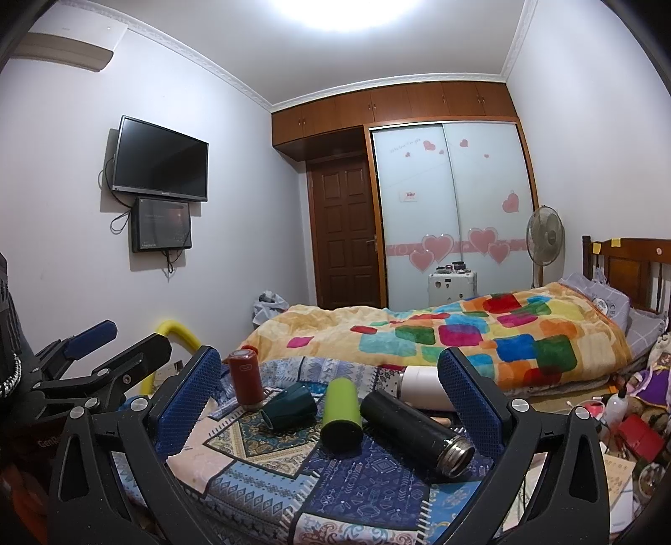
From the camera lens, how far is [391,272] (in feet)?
7.519

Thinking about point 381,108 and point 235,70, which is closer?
point 235,70

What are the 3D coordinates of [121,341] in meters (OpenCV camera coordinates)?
(-1.050, 0.319, 0.982)

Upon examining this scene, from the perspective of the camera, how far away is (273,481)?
271mm

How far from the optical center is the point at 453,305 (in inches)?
46.21

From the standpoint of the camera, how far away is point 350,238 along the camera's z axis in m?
2.976

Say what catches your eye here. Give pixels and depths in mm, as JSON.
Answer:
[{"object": "white cup", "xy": [424, 387], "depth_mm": 399}, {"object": "red cup", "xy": [248, 376], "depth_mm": 463}, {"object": "black flask", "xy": [414, 432], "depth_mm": 293}, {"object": "lime cup", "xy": [341, 412], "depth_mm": 357}, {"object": "white case", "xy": [452, 287], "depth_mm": 1749}, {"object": "fan", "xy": [544, 239], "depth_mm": 1325}]

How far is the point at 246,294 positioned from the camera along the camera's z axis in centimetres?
204.9

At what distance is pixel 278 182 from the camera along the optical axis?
261.1cm

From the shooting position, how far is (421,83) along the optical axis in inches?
73.90

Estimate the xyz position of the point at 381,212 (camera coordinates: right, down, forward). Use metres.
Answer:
(0.476, -0.593, 2.253)

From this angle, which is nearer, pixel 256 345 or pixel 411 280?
pixel 256 345

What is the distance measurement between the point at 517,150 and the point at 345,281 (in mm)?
2383

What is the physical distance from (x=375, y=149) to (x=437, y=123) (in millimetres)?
655

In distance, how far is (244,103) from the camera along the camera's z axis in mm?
1980

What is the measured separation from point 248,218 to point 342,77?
64.96 inches

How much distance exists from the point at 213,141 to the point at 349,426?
80.89 inches

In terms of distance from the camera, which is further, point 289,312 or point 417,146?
point 417,146
